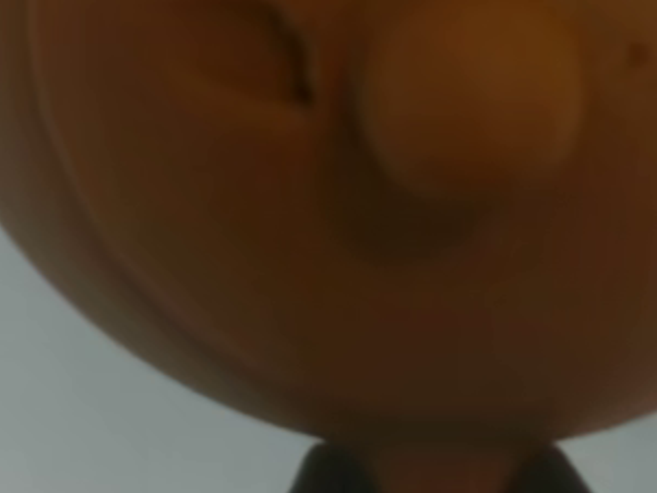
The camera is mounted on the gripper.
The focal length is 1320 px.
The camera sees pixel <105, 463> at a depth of 22.4cm.
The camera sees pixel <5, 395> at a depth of 22.5cm.
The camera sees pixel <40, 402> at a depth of 22.3cm.
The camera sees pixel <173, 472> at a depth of 22.1cm.
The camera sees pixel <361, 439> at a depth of 10.7cm.
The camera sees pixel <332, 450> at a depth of 11.8cm.
